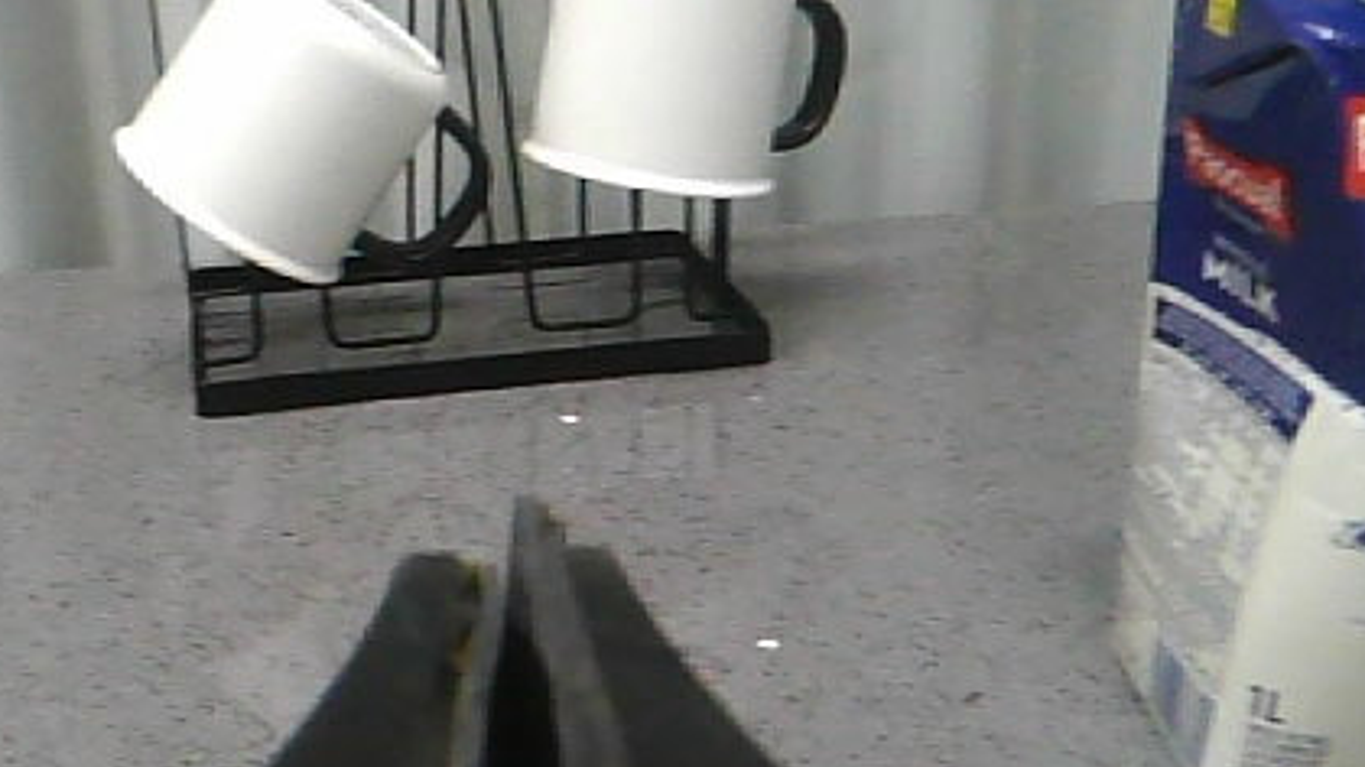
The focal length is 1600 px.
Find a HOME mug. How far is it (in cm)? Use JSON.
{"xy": [297, 99], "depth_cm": 53.5}
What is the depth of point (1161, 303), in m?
0.408
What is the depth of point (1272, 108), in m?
0.338
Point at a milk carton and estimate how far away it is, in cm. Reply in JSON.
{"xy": [1324, 628], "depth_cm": 35.6}
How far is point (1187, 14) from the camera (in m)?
0.370
